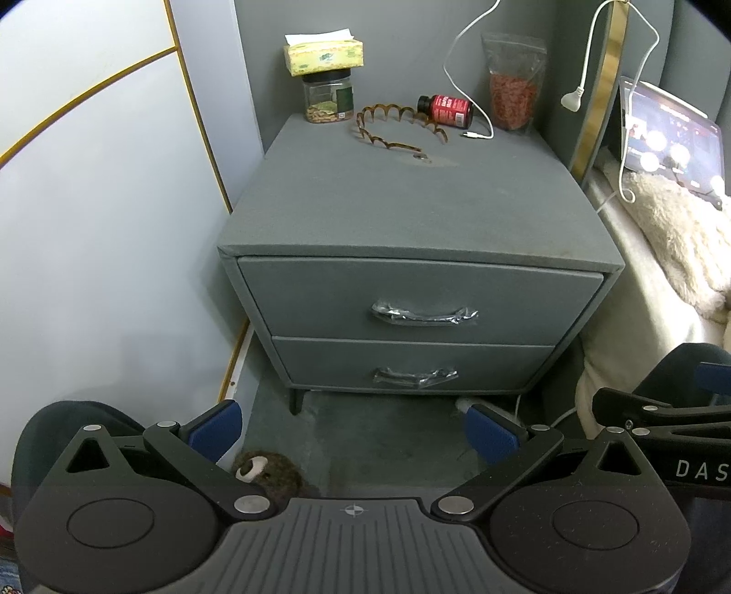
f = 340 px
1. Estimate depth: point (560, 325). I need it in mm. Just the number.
418
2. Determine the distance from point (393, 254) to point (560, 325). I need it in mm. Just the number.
266
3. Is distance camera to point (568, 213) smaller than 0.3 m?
no
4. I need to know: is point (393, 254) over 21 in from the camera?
no
